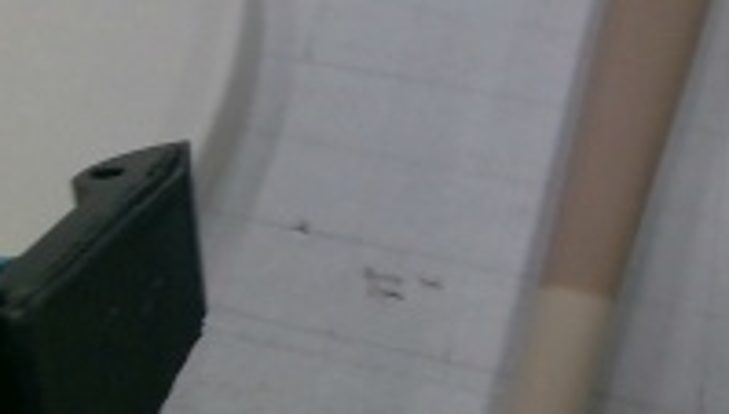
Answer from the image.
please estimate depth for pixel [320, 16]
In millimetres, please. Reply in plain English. About 185 millimeters.
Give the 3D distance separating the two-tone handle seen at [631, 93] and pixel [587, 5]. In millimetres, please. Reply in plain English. Looks like 30 millimeters.
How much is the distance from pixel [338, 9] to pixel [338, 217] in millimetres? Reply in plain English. I'd say 53 millimeters.
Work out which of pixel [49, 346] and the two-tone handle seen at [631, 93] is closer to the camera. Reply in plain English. pixel [49, 346]
